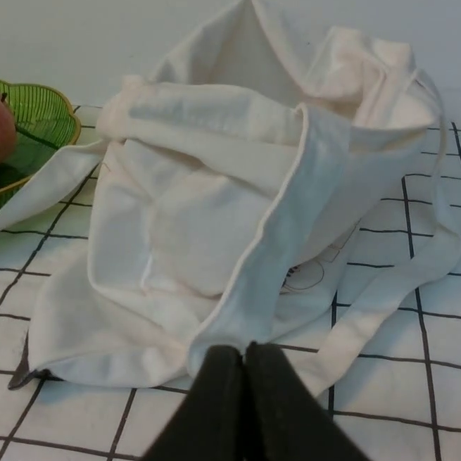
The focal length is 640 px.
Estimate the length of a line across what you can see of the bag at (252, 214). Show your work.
Real size ≈ 27.6 cm
Opposite edges: (29, 366), (436, 90)
Size in pixels = √((436 - 29)² + (366 - 90)²) = 492 px
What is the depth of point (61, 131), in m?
0.507
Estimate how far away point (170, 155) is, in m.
0.325
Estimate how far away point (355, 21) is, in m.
0.512
